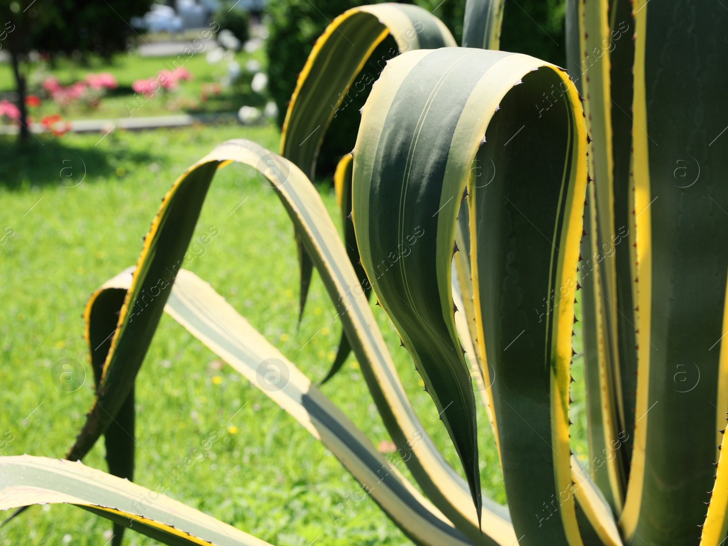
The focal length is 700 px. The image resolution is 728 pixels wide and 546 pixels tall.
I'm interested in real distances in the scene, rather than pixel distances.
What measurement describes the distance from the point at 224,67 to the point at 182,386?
1352 centimetres

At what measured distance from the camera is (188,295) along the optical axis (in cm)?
147

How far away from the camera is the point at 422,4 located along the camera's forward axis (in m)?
5.90

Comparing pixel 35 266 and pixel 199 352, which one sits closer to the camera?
pixel 199 352

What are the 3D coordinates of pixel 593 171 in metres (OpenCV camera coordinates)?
(0.38, -0.17, 1.16)

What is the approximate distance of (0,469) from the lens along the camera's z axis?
918 mm

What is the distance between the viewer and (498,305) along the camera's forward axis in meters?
0.90

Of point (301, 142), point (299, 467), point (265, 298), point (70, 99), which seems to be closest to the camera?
point (301, 142)

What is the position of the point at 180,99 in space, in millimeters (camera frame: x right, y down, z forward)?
(-2883, -2731, 11135)

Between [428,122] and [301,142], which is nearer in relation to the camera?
[428,122]

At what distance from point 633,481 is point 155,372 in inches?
97.6

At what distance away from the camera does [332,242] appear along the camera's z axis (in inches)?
48.0

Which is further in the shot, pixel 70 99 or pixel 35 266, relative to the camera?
pixel 70 99

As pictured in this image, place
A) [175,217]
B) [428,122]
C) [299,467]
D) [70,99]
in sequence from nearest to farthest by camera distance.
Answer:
[428,122]
[175,217]
[299,467]
[70,99]

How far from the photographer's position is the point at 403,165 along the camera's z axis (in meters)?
0.66

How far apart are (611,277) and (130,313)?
0.77 m

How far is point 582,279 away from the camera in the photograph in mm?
1220

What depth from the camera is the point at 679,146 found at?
0.94 meters

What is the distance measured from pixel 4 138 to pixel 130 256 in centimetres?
482

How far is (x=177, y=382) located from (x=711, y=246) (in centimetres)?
256

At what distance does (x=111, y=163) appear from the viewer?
729 centimetres

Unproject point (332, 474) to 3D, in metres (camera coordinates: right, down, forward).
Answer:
(-0.11, 0.70, 2.44)

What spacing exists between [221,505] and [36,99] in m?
7.75
